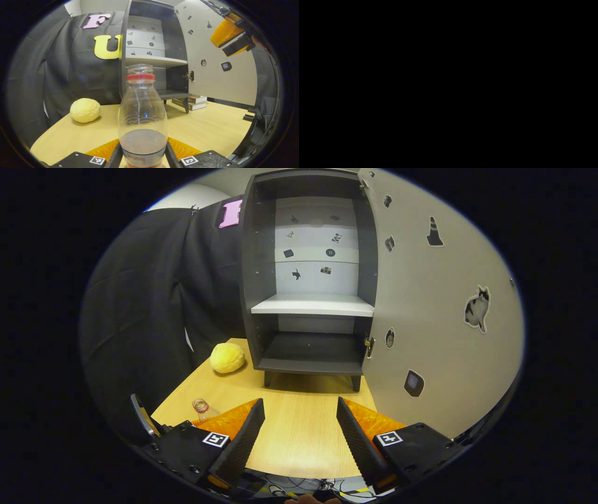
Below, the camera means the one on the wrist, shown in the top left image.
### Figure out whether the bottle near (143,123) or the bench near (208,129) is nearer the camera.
the bottle

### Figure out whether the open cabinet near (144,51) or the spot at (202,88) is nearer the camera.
the spot at (202,88)

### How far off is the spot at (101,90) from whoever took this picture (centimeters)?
68.6 cm

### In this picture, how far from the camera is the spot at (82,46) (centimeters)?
61.5 cm

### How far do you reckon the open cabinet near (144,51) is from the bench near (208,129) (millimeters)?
707 mm

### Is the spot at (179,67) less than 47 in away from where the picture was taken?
yes

